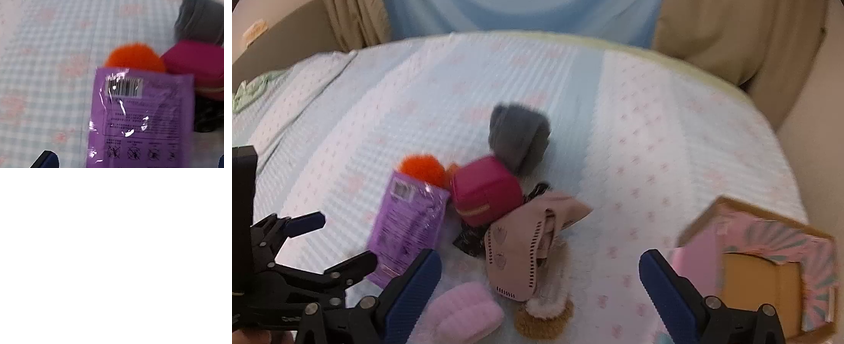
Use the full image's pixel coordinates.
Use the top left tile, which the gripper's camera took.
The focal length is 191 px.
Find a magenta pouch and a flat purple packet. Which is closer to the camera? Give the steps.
Magenta pouch: pixel (204, 64), depth ≈ 20.3 cm
Flat purple packet: pixel (140, 139), depth ≈ 16.9 cm
Comparison: 16.9 < 20.3
Answer: flat purple packet
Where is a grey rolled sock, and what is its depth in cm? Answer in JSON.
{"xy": [201, 20], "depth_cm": 22.8}
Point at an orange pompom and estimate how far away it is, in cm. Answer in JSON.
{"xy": [133, 57], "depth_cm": 19.9}
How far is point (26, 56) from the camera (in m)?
0.26
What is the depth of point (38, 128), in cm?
20.3
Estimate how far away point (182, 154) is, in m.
0.17
